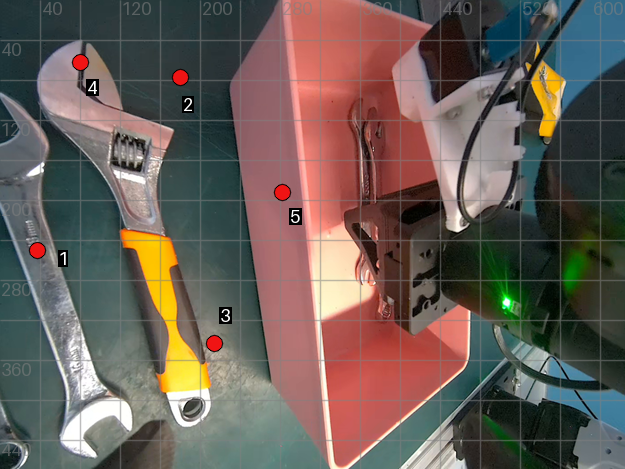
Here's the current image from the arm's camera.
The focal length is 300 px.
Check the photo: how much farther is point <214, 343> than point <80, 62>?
6.2 cm
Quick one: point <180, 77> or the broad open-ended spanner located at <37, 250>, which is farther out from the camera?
point <180, 77>
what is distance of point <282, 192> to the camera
15.3 cm
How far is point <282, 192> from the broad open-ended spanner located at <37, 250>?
11.9 cm
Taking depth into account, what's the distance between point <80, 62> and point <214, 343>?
16.2 cm
